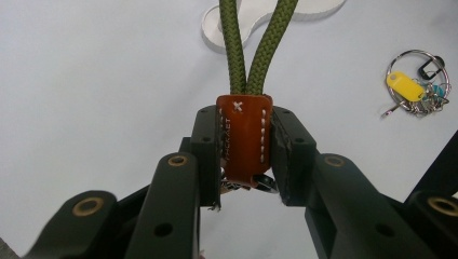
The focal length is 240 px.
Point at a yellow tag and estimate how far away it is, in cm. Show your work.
Location: (400, 82)
Edges: (389, 74), (421, 98)
Apparent size = sqrt((421 - 389)^2 + (98 - 74)^2) = 40 px
Real size: about 4.8 cm
Depth = focal length * real size / apparent size = 240 * 4.8 / 40 = 28.8 cm
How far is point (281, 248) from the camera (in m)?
0.25
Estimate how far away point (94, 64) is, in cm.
25.7
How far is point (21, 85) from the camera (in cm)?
24.3
